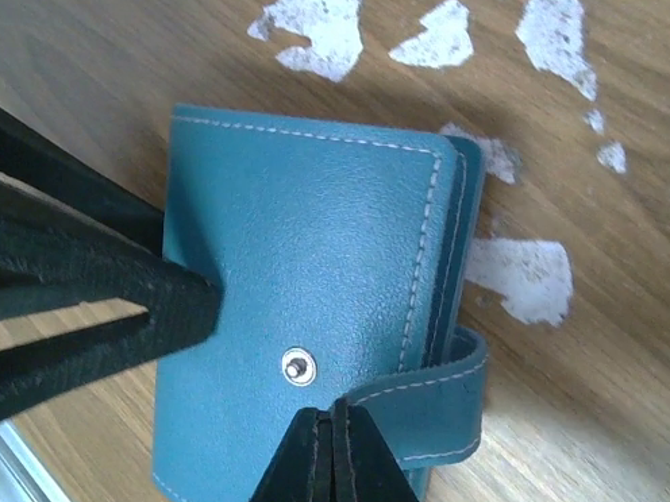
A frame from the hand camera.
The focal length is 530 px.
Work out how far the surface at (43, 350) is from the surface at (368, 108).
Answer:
0.089 m
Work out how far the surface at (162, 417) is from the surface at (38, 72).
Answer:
0.122 m
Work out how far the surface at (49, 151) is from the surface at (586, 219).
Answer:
0.125 m
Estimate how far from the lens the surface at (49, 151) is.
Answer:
0.129 m
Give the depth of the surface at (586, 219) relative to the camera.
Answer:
0.107 m
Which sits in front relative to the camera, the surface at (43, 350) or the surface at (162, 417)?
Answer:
the surface at (43, 350)
